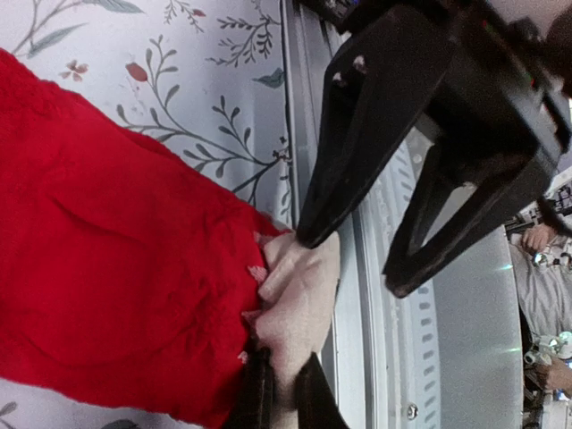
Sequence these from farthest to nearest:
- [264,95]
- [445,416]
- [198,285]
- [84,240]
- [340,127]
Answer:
1. [445,416]
2. [264,95]
3. [340,127]
4. [198,285]
5. [84,240]

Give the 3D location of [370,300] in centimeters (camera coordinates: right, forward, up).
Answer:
(4.5, 14.9, -4.7)

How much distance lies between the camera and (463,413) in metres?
0.189

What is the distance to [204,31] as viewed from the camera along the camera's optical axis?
13.3 cm

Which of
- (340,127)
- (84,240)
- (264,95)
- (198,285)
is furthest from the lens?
(264,95)

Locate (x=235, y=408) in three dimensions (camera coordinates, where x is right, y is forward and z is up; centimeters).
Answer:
(-1.1, 6.1, -4.7)

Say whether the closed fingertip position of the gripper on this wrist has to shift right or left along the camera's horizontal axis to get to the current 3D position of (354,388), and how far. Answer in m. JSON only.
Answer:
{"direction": "right", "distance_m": 0.033}

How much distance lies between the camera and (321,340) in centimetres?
8.9

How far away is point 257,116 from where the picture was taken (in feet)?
0.451

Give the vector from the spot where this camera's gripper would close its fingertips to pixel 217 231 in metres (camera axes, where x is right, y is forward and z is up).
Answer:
(-0.021, 0.001, 0.045)

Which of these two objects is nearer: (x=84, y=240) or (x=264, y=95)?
(x=84, y=240)

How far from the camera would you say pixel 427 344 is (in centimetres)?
17.3

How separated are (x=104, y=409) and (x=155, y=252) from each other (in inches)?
1.96

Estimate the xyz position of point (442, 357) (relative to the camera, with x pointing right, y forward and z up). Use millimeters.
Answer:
(116, 183, -106)

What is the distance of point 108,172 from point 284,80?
0.385ft

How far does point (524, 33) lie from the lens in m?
0.070

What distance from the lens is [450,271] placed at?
0.747 ft

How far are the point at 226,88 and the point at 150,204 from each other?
74 millimetres

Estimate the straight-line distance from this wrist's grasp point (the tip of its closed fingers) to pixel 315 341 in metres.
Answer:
0.017

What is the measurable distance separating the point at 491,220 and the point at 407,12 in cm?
7.3

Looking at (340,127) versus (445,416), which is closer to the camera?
(340,127)

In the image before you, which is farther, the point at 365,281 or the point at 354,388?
the point at 365,281

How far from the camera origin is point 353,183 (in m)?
0.086

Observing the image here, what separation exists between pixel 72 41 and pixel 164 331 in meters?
0.111

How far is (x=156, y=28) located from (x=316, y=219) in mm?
112

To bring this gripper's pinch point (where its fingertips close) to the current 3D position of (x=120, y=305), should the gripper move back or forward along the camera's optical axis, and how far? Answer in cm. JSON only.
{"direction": "back", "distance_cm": 2.7}

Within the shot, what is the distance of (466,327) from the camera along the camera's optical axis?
226mm
